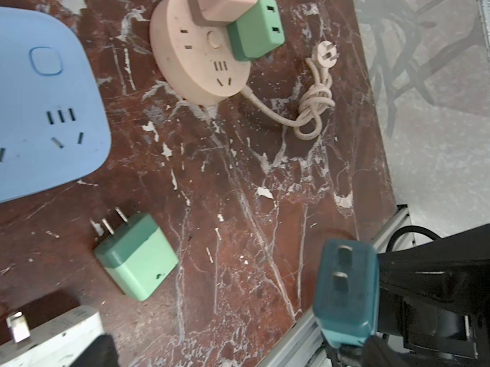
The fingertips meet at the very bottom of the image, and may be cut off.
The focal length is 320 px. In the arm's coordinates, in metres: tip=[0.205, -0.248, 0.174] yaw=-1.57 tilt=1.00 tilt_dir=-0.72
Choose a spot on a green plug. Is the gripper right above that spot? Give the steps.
Green plug: pixel (256, 32)
Where the gripper would land: (56, 301)
Gap right in the image ≈ 0.120 m
Gap up in the image ≈ 0.212 m
Image right, in the arm's axes = (cos(yaw), sin(yaw)) = (cos(-1.57), sin(-1.57)) = (0.001, -1.000)
Image up, in the arm's axes = (-sin(yaw), cos(yaw)) = (1.000, 0.001)
Move = gap right × image right + gap up × image up = 0.120 × (0.001, -1.000) + 0.212 × (1.000, 0.001) = (0.212, -0.120) m
New position = tip + move = (0.205, -0.248) + (0.212, -0.120) = (0.417, -0.368) m
Length of the move = √(0.212² + (-0.120)²) = 0.244 m
Lined up (within 0.02 m)? 0.244 ≥ 0.02, so no
